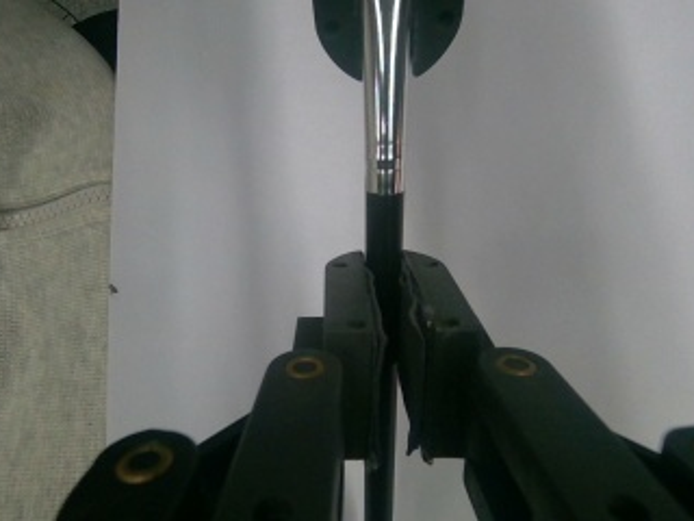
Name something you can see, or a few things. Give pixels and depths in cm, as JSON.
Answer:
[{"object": "pen", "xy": [384, 163], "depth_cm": 8.3}]

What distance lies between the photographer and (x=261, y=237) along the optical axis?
0.541ft

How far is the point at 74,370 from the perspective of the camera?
0.570ft

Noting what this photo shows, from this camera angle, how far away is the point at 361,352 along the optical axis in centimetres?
7.4

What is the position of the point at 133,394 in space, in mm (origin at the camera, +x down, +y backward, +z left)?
(44, -152, 70)

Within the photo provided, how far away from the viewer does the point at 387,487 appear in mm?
100

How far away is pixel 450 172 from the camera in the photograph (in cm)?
17.2

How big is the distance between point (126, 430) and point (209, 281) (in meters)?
0.054

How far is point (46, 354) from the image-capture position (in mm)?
177

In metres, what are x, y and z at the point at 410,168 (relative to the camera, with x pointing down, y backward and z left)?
(-0.033, -0.172, -0.023)

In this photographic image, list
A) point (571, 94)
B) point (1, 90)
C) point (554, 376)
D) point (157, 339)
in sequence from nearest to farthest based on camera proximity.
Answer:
point (554, 376) → point (157, 339) → point (571, 94) → point (1, 90)

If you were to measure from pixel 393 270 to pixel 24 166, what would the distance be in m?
0.196

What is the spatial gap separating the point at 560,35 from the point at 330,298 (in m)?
0.164

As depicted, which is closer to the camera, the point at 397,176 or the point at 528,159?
the point at 397,176

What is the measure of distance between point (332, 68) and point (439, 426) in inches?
5.72

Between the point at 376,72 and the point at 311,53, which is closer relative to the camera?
the point at 376,72

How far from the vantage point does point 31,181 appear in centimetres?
20.4

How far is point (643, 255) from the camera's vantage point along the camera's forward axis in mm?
166
